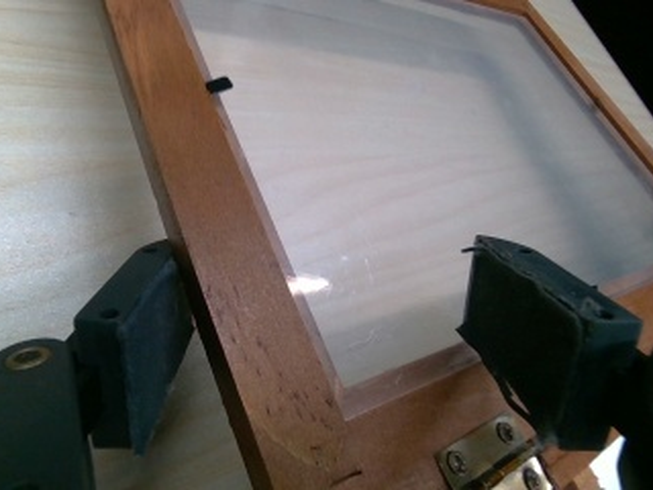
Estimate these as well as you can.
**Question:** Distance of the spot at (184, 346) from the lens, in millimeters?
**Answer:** approx. 86mm

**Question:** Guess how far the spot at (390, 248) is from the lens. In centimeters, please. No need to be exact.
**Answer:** approx. 17cm

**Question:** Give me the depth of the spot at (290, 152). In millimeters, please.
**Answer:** approx. 165mm

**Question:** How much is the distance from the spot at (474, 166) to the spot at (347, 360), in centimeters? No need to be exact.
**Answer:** approx. 14cm

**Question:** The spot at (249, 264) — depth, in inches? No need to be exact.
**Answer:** approx. 3in

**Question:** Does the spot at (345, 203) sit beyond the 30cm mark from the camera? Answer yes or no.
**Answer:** no

